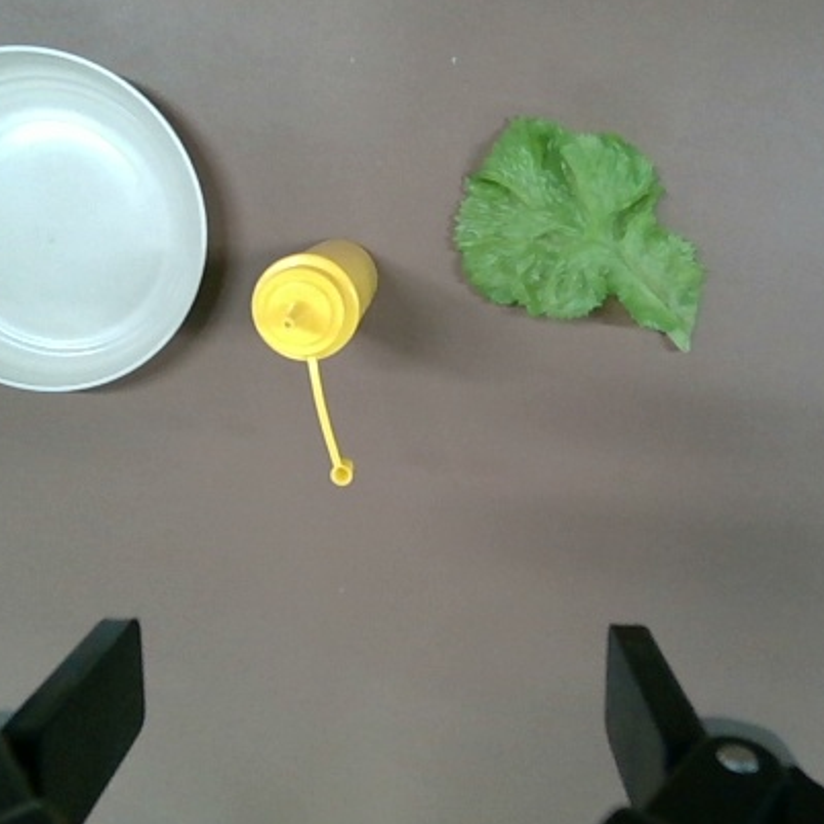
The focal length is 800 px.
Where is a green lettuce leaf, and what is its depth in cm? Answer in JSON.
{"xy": [558, 232], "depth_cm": 46.7}
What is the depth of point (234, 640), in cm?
53.9
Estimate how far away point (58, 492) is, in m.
0.518
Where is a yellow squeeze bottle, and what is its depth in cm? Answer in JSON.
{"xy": [312, 298], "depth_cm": 33.7}
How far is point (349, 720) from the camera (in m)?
0.551
